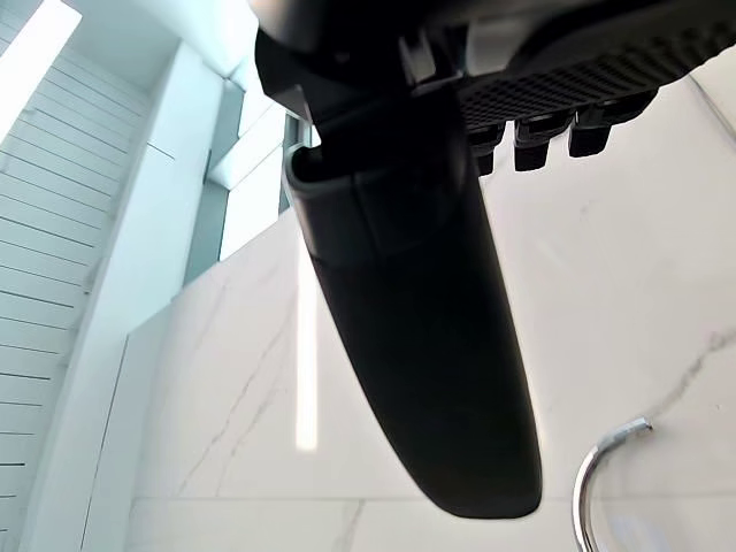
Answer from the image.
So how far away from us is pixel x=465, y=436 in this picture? 64 mm
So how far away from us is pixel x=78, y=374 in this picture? 1180 mm
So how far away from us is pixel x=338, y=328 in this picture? 61 mm
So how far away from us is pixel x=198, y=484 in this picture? 707 mm
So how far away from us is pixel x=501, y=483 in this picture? 68 mm
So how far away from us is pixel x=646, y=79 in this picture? 58 mm
